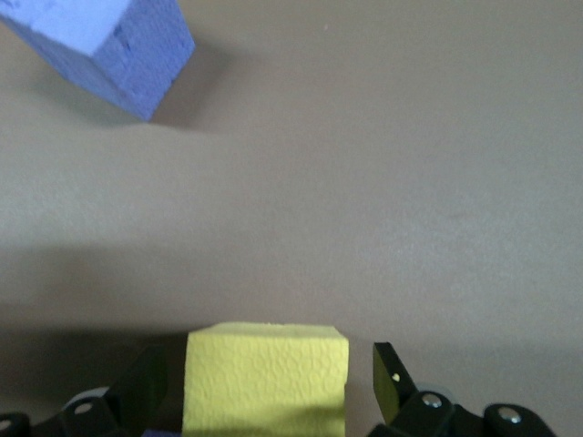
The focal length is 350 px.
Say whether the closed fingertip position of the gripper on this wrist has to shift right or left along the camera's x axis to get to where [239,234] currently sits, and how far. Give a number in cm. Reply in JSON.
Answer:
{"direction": "left", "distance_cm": 2.0}

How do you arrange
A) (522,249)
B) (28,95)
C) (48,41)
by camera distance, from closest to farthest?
(48,41) < (522,249) < (28,95)

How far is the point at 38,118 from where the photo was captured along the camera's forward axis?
21.4 centimetres

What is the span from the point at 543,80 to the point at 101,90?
26.3cm

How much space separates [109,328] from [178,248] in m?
0.056

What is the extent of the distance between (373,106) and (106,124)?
0.535ft

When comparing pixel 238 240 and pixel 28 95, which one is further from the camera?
pixel 28 95

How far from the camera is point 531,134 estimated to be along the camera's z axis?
0.208m

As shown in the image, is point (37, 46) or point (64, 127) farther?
point (64, 127)

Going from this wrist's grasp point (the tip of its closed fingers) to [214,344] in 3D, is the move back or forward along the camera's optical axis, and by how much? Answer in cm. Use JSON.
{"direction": "back", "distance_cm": 3.1}

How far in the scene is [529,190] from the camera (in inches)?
7.92

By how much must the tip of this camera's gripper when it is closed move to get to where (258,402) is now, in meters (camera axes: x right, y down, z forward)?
(-0.002, 0.007, -0.036)

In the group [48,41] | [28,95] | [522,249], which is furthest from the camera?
[28,95]

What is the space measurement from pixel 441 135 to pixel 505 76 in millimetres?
58

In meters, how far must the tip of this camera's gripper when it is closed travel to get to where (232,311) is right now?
0.035

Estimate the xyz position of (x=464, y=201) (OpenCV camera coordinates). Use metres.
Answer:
(0.097, -0.010, 0.201)

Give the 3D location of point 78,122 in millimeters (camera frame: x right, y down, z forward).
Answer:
(-131, -60, 213)

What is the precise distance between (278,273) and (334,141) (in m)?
0.084

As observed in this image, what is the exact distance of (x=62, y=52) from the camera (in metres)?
0.166

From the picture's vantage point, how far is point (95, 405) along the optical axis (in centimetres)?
10.3

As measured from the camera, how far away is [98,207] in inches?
7.97

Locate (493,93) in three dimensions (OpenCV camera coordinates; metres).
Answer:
(0.122, -0.078, 0.214)

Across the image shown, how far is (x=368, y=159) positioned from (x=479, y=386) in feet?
0.442

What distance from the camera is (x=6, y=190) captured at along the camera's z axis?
0.672 feet

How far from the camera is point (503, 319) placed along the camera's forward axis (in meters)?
0.187

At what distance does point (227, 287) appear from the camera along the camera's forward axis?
19.2 cm
